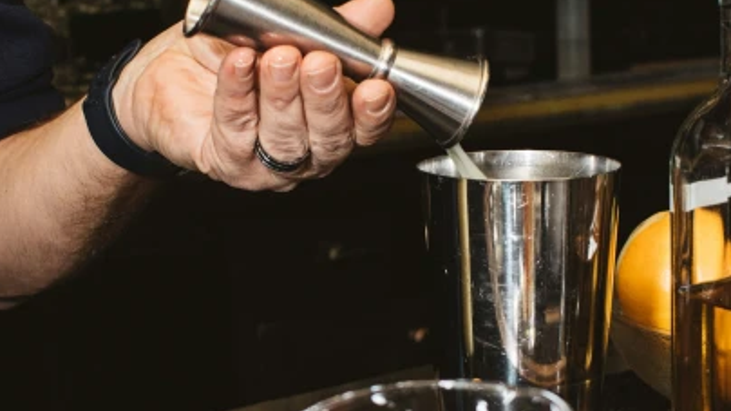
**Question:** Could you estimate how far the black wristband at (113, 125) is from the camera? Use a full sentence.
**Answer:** The black wristband at (113, 125) sits 106.3 cm from the camera.

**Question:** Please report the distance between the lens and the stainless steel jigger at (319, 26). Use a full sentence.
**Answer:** In this image, the depth of the stainless steel jigger at (319, 26) is roughly 89.9 cm.

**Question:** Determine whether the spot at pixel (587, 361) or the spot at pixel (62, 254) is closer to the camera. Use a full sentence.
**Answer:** In the comparison between the spot at pixel (587, 361) and the spot at pixel (62, 254), the closer to the camera is the spot at pixel (587, 361).

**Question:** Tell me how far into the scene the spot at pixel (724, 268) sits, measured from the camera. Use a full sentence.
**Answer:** Seen from the camera, the spot at pixel (724, 268) lies at a depth of 88.1 cm.

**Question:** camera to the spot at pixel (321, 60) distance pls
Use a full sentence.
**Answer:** The spot at pixel (321, 60) has a depth from the camera of 90.1 cm.

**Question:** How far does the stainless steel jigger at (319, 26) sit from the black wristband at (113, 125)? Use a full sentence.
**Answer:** In the real scene, the black wristband at (113, 125) and the stainless steel jigger at (319, 26) are separated by 19.2 cm, point to point.

